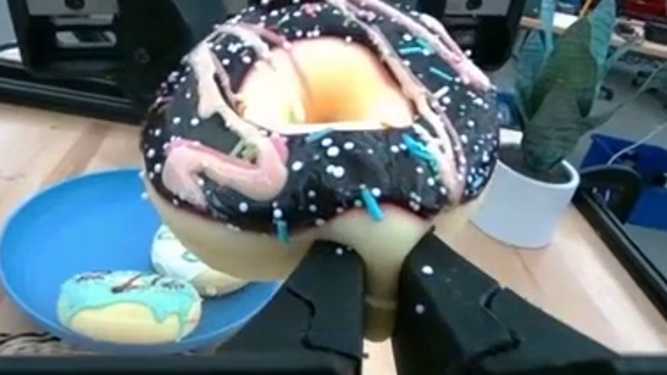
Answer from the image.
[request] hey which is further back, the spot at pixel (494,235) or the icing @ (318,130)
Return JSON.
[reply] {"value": "spot at pixel (494,235)"}
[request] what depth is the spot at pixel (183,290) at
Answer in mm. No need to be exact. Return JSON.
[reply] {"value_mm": 338}
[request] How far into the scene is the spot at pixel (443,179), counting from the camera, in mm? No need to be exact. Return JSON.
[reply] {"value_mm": 103}
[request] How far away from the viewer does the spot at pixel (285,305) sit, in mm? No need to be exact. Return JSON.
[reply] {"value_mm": 70}
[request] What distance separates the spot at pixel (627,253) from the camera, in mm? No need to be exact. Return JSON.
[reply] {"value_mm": 582}
